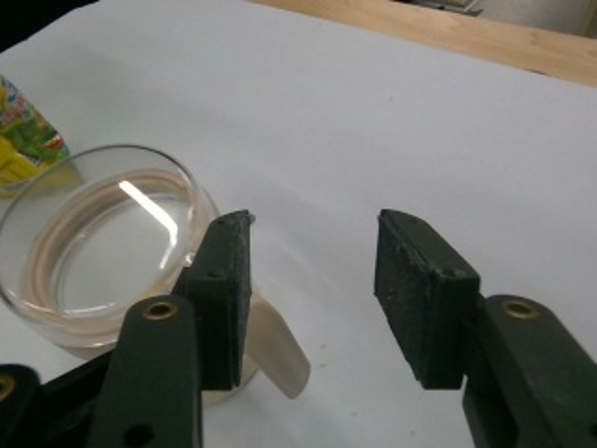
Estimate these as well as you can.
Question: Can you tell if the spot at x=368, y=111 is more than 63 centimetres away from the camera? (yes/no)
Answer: no

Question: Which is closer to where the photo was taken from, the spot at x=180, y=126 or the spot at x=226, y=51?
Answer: The spot at x=180, y=126 is the nearer one.

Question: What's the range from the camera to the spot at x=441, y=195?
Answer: Maybe 25.8 centimetres.

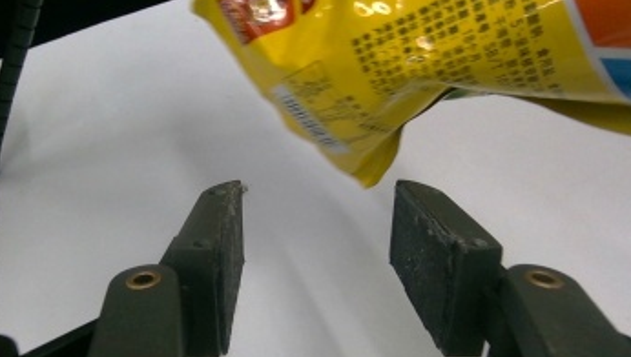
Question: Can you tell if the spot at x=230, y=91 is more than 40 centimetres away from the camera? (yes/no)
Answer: no

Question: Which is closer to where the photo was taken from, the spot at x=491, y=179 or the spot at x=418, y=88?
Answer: The spot at x=418, y=88 is the nearer one.

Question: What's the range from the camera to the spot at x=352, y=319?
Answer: Maybe 16.5 centimetres.

